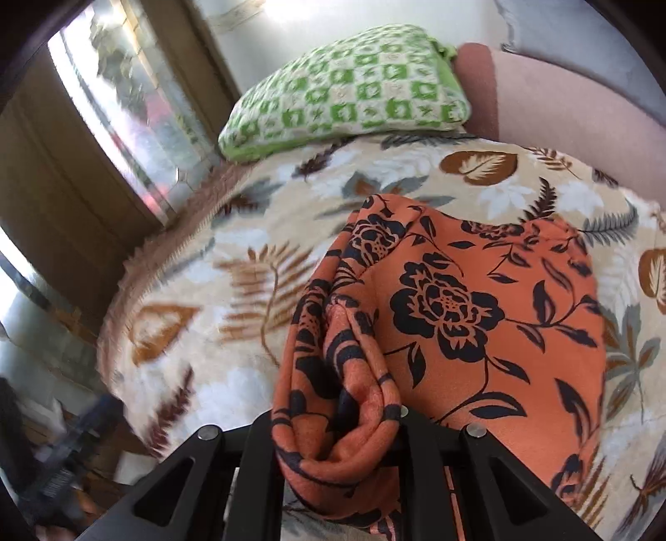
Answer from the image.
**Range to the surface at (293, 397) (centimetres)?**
Roughly 7.9 cm.

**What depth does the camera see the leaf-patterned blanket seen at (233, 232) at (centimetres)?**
Roughly 38.1 cm.

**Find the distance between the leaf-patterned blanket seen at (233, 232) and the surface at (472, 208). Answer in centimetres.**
Roughly 35.4 cm.

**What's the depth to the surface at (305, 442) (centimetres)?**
Roughly 6.7 cm.

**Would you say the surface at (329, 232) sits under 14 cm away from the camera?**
No.

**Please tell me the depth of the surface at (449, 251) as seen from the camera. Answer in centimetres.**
Roughly 19.2 cm.

